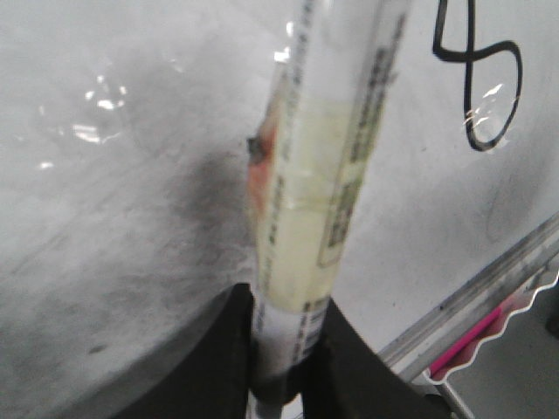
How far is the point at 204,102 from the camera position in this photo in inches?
4.25

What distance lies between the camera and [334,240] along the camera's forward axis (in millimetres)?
65

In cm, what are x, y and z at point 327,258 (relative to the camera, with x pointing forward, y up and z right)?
(6.6, -1.0, 0.7)

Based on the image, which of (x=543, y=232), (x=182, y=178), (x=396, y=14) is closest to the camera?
(x=396, y=14)

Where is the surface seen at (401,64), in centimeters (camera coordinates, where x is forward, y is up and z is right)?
(14.3, 4.2, 4.0)

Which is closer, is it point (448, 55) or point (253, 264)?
point (253, 264)

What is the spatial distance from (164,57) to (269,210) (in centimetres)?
5.5

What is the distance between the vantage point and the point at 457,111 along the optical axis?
16.4 cm

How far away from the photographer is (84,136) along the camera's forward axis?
0.310ft

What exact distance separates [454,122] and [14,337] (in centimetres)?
15.4

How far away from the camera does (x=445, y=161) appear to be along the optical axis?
0.549 ft

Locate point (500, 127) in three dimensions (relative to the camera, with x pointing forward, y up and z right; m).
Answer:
(0.183, 0.027, 0.093)

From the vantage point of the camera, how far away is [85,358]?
4.18 inches

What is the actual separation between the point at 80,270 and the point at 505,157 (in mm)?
173

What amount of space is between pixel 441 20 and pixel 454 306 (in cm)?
11.8

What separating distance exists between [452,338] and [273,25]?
15.0 cm

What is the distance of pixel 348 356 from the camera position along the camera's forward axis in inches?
3.12

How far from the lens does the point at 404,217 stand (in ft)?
0.530

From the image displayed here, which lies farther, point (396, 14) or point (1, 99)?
point (1, 99)

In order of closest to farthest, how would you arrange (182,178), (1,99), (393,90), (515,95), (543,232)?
(1,99)
(182,178)
(393,90)
(515,95)
(543,232)

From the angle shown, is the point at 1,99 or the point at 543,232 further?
the point at 543,232

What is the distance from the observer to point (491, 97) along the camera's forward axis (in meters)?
0.174

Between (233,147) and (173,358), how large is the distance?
6.1 centimetres
